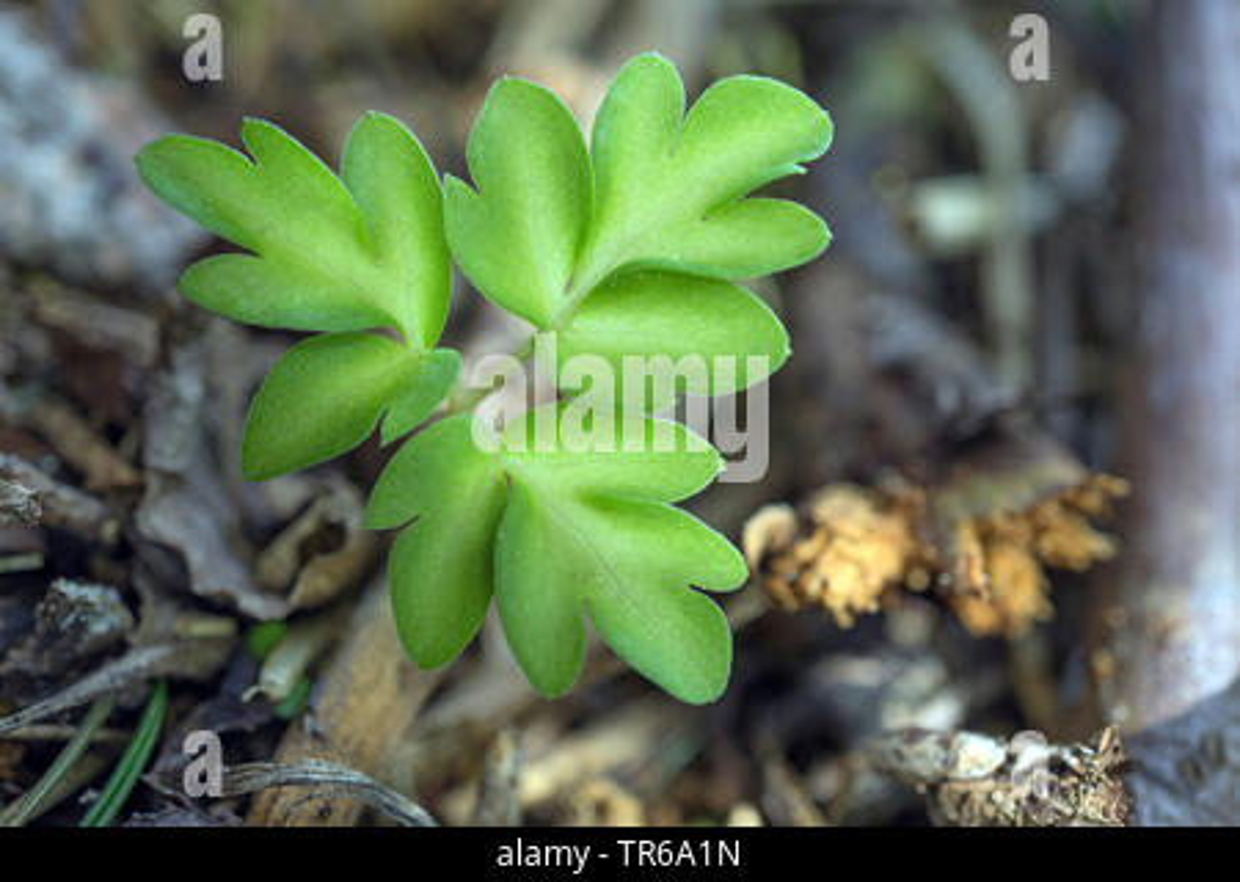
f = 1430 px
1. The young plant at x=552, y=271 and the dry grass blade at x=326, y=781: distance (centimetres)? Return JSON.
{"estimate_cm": 4}
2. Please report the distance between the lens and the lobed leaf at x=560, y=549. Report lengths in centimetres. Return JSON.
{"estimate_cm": 10}
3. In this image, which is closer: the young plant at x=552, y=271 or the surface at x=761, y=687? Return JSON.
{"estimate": "young plant at x=552, y=271"}
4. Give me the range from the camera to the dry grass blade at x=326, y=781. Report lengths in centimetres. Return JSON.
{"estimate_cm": 10}
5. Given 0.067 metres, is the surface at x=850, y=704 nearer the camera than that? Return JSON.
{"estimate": false}
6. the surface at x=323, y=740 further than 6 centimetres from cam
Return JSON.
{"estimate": true}
